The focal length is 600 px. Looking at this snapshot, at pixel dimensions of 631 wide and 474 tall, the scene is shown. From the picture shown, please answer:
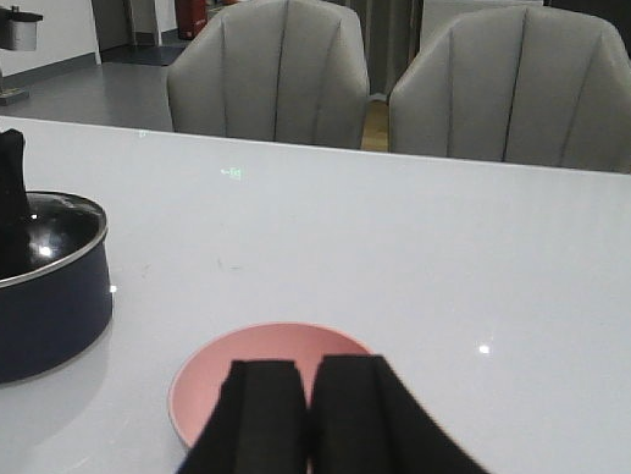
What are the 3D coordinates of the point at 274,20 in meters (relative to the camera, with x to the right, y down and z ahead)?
(-0.098, -0.507, 1.411)

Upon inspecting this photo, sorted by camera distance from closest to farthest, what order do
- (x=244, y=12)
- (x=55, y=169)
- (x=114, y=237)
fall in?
1. (x=114, y=237)
2. (x=55, y=169)
3. (x=244, y=12)

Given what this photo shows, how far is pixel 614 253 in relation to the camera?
0.640 m

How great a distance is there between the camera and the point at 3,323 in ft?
1.355

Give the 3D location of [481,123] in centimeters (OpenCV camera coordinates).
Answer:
(34.9, -23.8, 128.5)

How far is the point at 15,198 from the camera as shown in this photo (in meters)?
0.452

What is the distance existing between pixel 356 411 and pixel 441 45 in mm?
1254

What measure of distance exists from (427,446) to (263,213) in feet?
2.137

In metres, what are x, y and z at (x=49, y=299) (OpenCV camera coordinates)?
(-0.190, 0.045, 0.424)

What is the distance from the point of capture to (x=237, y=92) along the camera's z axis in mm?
1435

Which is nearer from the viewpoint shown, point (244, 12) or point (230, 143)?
point (230, 143)

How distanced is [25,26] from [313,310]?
12.48 inches

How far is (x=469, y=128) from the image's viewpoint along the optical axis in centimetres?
128.9

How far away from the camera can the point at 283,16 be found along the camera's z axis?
1.411 metres

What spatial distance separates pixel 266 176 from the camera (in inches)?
32.89

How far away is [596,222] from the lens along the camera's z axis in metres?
0.706

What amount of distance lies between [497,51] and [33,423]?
1.138 meters

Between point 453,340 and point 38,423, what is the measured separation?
323 millimetres

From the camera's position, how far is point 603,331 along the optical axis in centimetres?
51.9

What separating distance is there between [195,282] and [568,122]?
0.922 metres

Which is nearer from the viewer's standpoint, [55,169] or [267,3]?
[55,169]

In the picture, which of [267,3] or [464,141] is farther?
[267,3]

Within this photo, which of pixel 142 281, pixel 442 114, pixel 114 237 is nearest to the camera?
pixel 142 281
